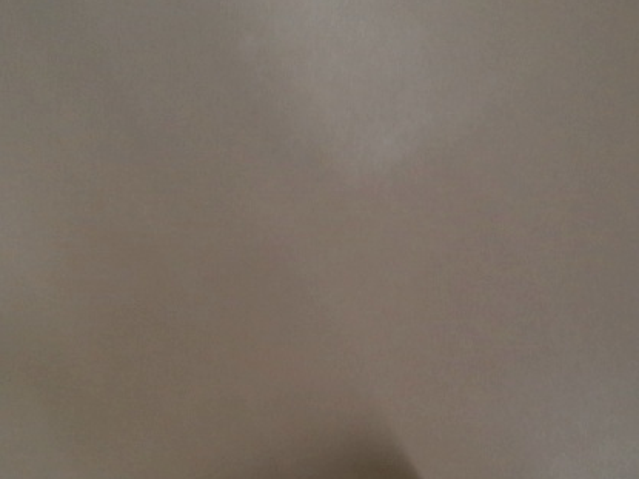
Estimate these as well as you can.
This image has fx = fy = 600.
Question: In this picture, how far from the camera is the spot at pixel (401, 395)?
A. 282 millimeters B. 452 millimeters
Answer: B

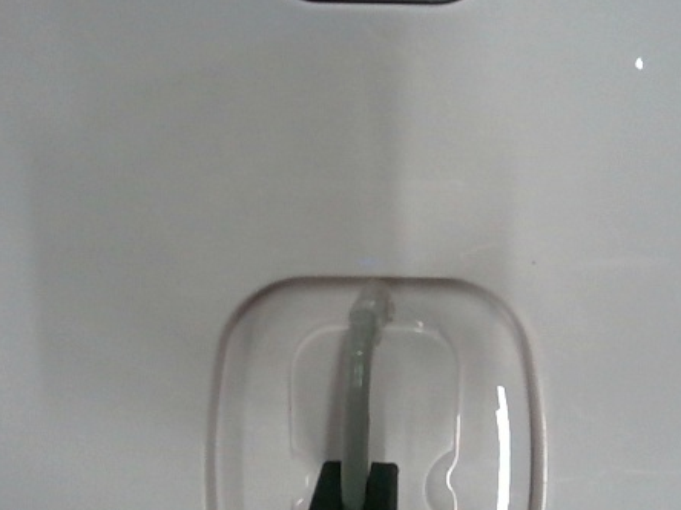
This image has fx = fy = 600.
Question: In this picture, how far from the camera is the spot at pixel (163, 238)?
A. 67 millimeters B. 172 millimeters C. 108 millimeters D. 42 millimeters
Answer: B

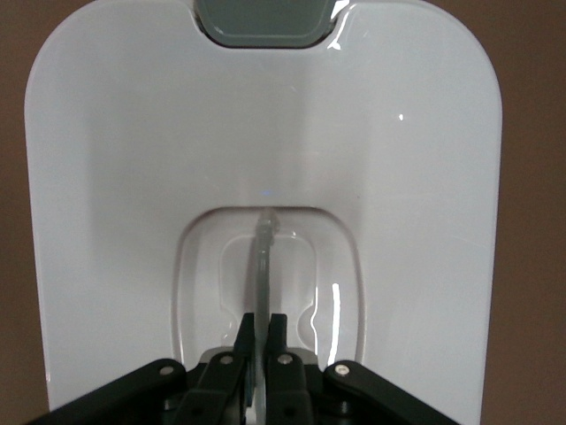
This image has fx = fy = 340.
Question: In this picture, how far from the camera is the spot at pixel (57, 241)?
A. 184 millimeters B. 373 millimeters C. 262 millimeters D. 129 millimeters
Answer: A

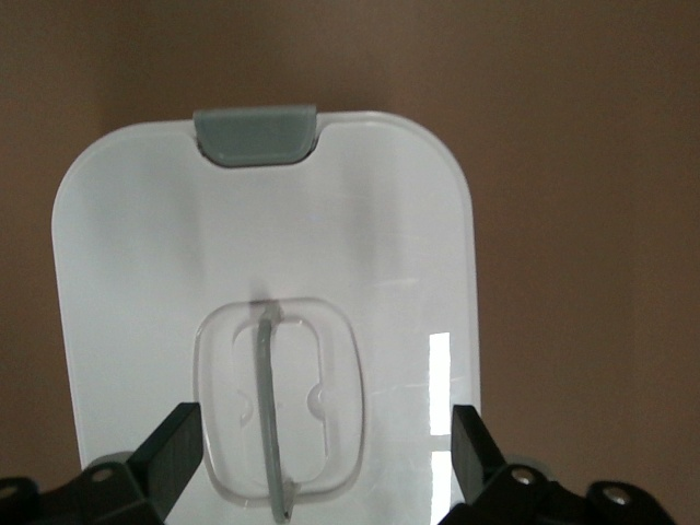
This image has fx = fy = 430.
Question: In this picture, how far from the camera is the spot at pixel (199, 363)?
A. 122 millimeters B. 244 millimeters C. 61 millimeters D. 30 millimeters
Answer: B

